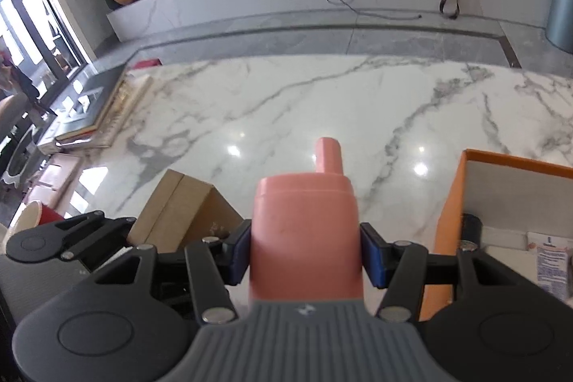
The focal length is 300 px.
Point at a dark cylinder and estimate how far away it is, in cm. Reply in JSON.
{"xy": [471, 228], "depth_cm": 25.3}
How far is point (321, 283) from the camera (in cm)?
10.3
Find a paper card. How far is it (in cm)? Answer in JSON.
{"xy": [551, 269], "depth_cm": 21.4}
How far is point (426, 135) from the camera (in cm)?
37.8
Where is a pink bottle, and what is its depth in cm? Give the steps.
Location: (306, 232)
Edges: (251, 221), (358, 218)
Span in the image = √((358 − 251)² + (221 − 218)²) = 107 px
Actual span ≈ 4.3 cm
Distance = focal length × actual span / span in the image = 300 × 4.3 / 107 = 12.1 cm
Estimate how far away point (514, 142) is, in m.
0.341
